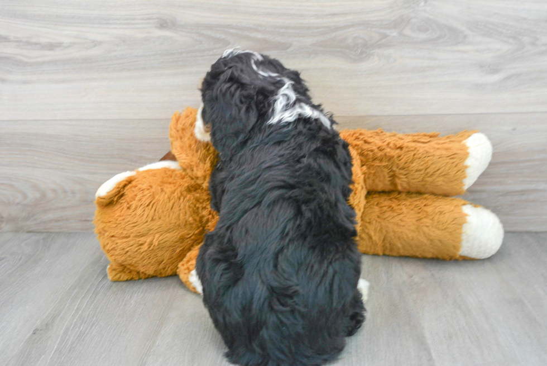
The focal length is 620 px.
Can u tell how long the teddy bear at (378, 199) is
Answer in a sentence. I'd say 22.8 in.
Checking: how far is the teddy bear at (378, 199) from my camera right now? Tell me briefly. Looks like 37.3 in.
